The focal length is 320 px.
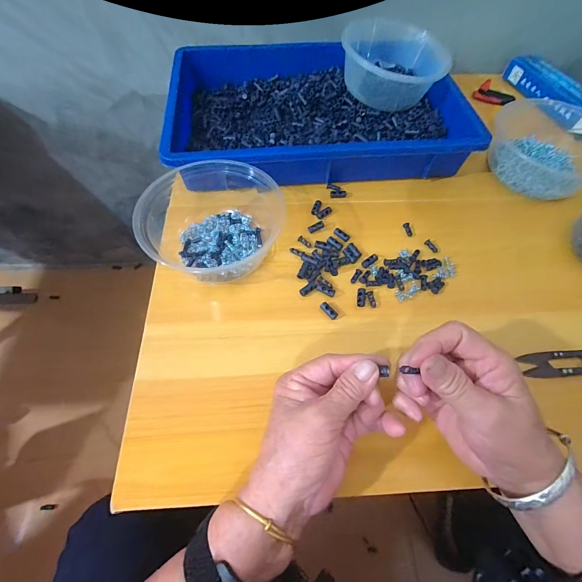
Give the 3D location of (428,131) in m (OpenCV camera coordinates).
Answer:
(0.177, -0.206, 0.409)

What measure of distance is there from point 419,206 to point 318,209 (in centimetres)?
12.3

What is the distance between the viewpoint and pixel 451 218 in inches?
14.79

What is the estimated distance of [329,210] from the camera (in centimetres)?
37.0

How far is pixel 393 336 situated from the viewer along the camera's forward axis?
29.8 cm

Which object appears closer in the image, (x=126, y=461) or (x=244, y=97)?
(x=126, y=461)

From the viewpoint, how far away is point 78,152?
64.9 centimetres

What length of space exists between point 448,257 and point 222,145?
301 mm

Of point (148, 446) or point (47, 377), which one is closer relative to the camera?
point (148, 446)

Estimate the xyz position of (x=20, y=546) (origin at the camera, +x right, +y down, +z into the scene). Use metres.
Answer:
(-0.532, 0.503, 0.625)

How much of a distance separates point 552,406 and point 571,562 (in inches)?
4.63

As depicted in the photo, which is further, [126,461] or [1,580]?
[1,580]

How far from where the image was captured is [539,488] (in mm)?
190

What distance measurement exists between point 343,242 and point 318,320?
0.096 meters

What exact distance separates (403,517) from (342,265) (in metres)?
0.594

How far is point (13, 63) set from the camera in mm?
516

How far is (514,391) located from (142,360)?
28.2 cm

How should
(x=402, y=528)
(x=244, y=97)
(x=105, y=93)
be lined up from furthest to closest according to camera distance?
(x=402, y=528)
(x=105, y=93)
(x=244, y=97)

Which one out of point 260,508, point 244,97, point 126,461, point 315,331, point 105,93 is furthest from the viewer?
point 105,93

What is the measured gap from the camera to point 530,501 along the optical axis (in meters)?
0.193

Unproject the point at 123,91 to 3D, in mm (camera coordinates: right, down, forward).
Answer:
(-291, -346, 551)

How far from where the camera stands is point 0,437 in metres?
0.705

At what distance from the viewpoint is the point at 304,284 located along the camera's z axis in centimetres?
32.2
